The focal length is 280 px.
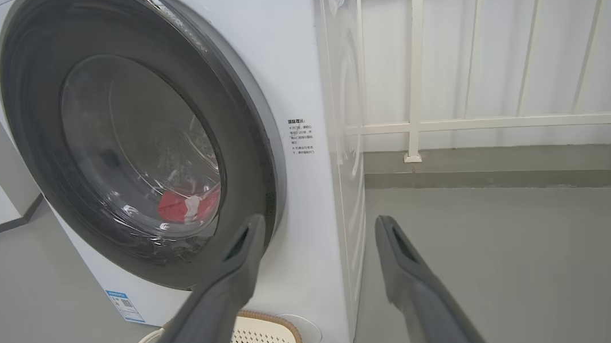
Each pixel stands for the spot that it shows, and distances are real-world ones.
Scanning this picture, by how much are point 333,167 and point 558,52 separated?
123.0 centimetres

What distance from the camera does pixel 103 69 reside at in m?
0.437

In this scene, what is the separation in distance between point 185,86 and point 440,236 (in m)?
0.853

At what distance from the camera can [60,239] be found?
122.4cm

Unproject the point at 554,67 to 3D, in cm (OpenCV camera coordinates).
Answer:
(97.0, -41.0, 108.6)

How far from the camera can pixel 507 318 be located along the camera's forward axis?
0.580 meters

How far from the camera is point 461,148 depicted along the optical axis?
4.457ft

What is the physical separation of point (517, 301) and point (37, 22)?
100.7 centimetres

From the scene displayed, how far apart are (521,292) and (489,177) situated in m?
0.584

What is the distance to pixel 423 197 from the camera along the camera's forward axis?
3.711 feet

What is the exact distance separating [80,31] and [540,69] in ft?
4.709

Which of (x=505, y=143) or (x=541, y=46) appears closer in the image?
(x=541, y=46)

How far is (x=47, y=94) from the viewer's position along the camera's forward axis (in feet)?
1.415

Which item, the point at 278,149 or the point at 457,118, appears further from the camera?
the point at 457,118

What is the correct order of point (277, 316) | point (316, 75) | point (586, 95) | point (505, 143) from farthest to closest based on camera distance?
point (505, 143), point (586, 95), point (277, 316), point (316, 75)

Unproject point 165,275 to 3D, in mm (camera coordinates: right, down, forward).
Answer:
(-260, 192, 501)

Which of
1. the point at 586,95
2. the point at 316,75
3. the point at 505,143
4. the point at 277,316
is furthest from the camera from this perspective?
the point at 505,143

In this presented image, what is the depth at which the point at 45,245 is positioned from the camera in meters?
1.201

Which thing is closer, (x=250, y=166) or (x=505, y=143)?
(x=250, y=166)

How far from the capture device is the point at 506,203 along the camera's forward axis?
100.0 centimetres

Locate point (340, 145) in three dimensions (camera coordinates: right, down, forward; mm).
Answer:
(55, -41, 454)

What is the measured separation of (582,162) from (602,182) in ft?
0.336

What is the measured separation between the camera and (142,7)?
11.96 inches
